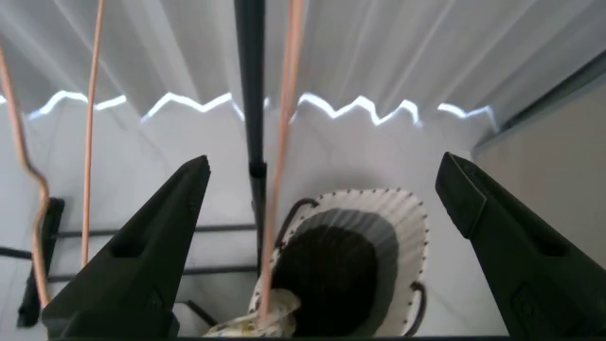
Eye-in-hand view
Find which of the spot at (571, 30) and the spot at (479, 110) lies farther from the camera.
[1] the spot at (571, 30)
[2] the spot at (479, 110)
[2] the spot at (479, 110)
From the camera's viewpoint, is the spot at (458, 136) closer in than the spot at (592, 19)?
[1] Yes
[2] No
[2] No
Which is closer to the camera if you compare the spot at (72, 263) and the spot at (236, 102)?
[1] the spot at (236, 102)
[2] the spot at (72, 263)
[2] the spot at (72, 263)
what is distance between the spot at (571, 30) and the spot at (479, 110)
[1] 49.0 centimeters
[2] 155.1 centimeters
[3] 87.2 centimeters
[1] 49.0 centimeters
Quick sanity check: the spot at (313, 288) more than 60 centimeters out from the camera?
[1] No
[2] Yes
[2] Yes
Let me check the distance from the spot at (313, 288) to the spot at (592, 19).
[1] 57.5 centimeters
[2] 122.0 centimeters
[2] 122.0 centimeters
Based on this photo, what's the distance between the spot at (236, 102) and the spot at (72, 263)?
[1] 81.6 centimeters
[2] 50.6 centimeters
[3] 19.5 centimeters
[4] 31.4 centimeters
[1] 81.6 centimeters
